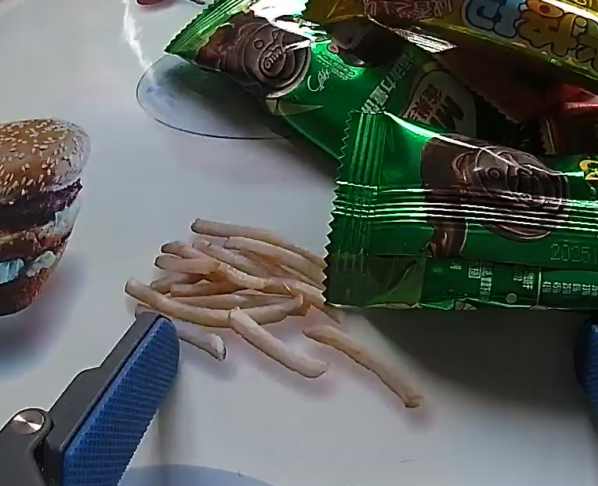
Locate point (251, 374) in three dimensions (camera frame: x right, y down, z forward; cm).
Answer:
(-1.2, 3.3, 11.7)

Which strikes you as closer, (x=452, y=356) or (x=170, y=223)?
(x=452, y=356)

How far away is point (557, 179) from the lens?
10.5cm

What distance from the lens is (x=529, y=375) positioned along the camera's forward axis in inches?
4.17

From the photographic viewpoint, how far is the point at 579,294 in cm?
9.7

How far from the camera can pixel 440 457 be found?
3.97 inches

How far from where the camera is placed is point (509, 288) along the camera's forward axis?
0.102 meters

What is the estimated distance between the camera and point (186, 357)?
121 millimetres

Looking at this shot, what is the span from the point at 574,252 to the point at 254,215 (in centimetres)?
8.6

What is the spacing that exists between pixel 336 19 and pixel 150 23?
94mm

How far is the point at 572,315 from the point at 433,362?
0.039 metres

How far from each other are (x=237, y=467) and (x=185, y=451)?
14 millimetres

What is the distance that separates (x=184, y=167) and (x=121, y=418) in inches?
3.32

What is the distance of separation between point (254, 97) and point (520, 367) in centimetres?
11.8

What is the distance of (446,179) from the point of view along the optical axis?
113 mm

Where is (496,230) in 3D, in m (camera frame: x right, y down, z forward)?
(0.045, -0.002, 0.105)

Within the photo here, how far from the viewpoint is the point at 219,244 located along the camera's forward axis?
0.442 ft

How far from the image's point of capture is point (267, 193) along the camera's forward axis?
0.140 m

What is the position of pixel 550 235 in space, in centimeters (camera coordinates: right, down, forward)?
(5.8, -0.1, 10.1)

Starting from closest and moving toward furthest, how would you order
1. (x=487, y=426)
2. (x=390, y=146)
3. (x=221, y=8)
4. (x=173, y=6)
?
(x=487, y=426) → (x=390, y=146) → (x=221, y=8) → (x=173, y=6)

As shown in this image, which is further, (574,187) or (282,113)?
(282,113)

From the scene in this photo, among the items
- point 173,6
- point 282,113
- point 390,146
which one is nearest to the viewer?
point 390,146
